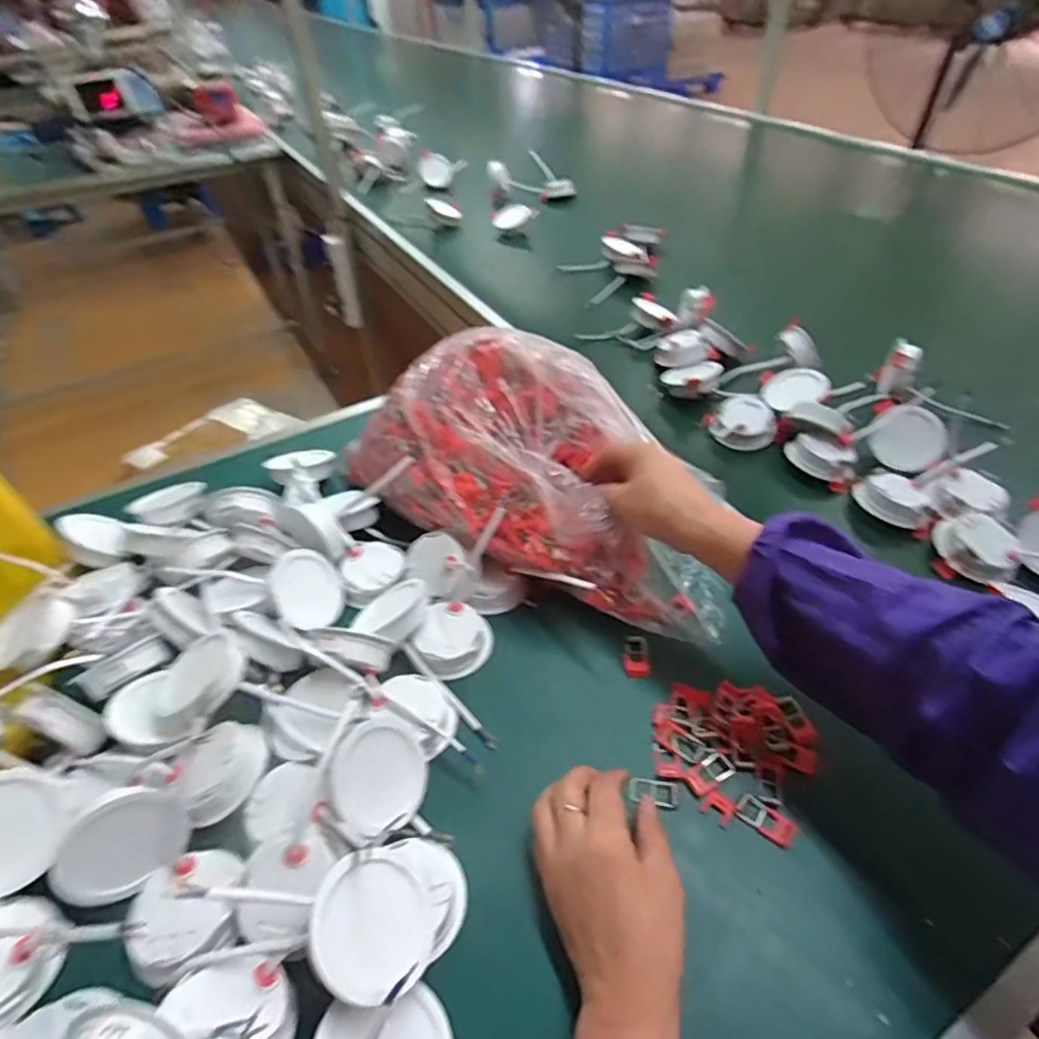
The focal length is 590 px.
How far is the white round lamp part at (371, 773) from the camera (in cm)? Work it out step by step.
Edge pixels: (377, 718), (377, 842)
Physical span ≈ 8.4 cm
Span in the image = 842 - 718 = 124 px
Distance from the camera = focal length × physical span / span in the image = 590 × 8.4 / 124 = 40.0 cm
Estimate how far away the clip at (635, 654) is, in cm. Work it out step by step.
Edge pixels: (631, 635), (639, 679)
Physical span ≈ 3.7 cm
Span in the image = √((639 - 631)² + (679 - 635)²) = 45 px
Distance from the camera = focal length × physical span / span in the image = 590 × 3.7 / 45 = 48.5 cm
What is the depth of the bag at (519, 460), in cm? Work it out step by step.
Edge pixels: (351, 448), (724, 628)
Physical span ≈ 38.4 cm
Span in the image = √((724 - 351)² + (628 - 448)²) = 414 px
Distance from the camera = focal length × physical span / span in the image = 590 × 38.4 / 414 = 54.7 cm
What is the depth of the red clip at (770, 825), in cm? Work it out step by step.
Edge pixels: (741, 798), (796, 836)
Physical span ≈ 4.6 cm
Span in the image = √((796 - 741)² + (836 - 798)²) = 67 px
Distance from the camera = focal length × physical span / span in the image = 590 × 4.6 / 67 = 40.5 cm
